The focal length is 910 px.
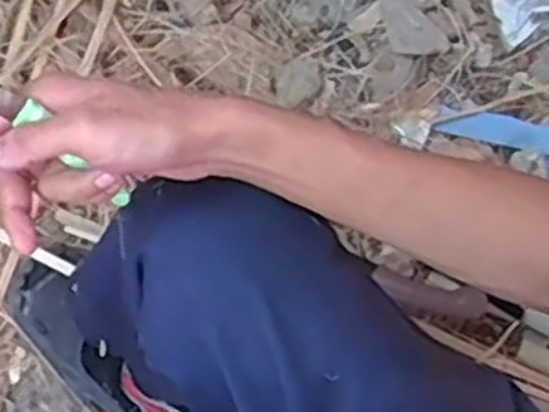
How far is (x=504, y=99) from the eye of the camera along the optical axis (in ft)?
4.198

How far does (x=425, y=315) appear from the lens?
3.636 ft

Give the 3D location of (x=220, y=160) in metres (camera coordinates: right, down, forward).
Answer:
(-0.031, -0.026, 0.514)

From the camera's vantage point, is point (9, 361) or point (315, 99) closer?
point (9, 361)

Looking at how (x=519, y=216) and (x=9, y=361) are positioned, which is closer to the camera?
(x=519, y=216)

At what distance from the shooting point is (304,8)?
1312 millimetres

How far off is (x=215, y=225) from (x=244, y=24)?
804 mm

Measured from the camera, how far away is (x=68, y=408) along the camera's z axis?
1.058 metres

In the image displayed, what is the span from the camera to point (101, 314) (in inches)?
32.68

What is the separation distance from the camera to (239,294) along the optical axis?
0.556m

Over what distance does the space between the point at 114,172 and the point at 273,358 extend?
6.12 inches

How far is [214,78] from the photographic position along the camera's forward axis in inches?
49.50

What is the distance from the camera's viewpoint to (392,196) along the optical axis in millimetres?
535

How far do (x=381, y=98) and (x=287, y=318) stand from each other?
2.440ft

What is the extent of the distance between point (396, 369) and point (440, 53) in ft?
2.480

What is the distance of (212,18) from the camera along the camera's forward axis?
1298 millimetres

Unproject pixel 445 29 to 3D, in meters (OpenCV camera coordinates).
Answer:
(0.245, -0.254, 1.305)

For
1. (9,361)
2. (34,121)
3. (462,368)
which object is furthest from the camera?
(9,361)

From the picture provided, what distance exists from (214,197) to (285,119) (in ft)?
0.231

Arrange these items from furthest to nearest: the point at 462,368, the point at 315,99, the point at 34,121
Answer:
the point at 315,99, the point at 462,368, the point at 34,121

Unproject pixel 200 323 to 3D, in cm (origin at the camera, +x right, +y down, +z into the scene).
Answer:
(-4.7, 7.4, 57.5)

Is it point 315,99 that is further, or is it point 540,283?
point 315,99

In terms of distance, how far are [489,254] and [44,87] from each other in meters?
0.282
